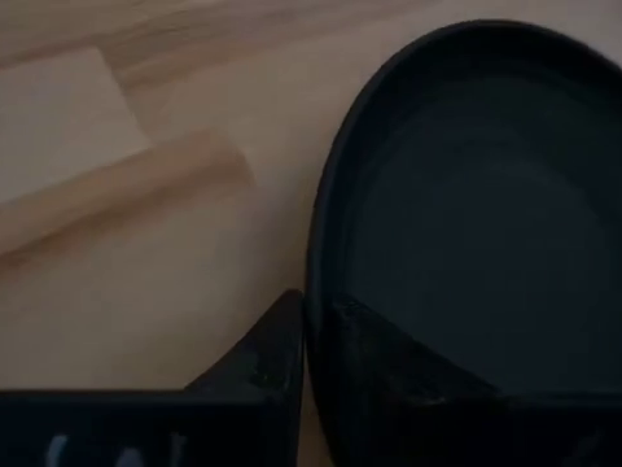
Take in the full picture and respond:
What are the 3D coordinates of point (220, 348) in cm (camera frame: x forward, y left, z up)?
(12.2, 2.7, -3.4)

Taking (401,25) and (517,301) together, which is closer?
(517,301)

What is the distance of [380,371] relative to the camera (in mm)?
66

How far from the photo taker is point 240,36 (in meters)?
0.15

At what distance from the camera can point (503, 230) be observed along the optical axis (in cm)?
15.6

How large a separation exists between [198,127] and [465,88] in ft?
0.32

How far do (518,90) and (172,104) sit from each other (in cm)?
12.9

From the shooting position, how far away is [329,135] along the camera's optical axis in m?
0.15

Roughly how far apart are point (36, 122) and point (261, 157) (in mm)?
70

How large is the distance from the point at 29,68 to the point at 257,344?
0.12 m

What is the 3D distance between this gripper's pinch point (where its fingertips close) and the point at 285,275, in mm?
28

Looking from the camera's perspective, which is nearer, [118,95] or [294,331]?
[294,331]

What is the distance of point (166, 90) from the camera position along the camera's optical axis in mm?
138

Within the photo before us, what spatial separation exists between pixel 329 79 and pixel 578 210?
0.357ft

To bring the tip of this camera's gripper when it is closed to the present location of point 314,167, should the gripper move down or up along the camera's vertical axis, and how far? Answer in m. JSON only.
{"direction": "up", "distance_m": 0.043}

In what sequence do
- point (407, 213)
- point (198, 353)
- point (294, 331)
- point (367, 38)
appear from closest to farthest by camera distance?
point (294, 331) → point (198, 353) → point (407, 213) → point (367, 38)

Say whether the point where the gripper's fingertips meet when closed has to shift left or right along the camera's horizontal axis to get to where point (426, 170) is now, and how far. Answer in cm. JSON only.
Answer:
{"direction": "right", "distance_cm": 3.8}

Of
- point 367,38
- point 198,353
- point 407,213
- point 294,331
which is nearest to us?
point 294,331

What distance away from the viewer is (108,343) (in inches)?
4.40

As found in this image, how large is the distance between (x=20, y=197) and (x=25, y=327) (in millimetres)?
37

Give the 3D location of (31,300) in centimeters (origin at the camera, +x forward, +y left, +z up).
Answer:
(10.8, 7.6, -1.8)

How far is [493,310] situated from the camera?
0.15 m

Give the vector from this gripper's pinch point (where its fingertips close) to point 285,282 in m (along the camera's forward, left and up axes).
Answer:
(0.025, 0.010, 0.005)

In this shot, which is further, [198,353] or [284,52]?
[284,52]

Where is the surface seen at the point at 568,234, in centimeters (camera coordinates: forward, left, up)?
(16.5, -9.7, 0.0)

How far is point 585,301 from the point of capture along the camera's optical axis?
0.16m

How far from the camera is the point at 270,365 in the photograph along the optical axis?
65mm
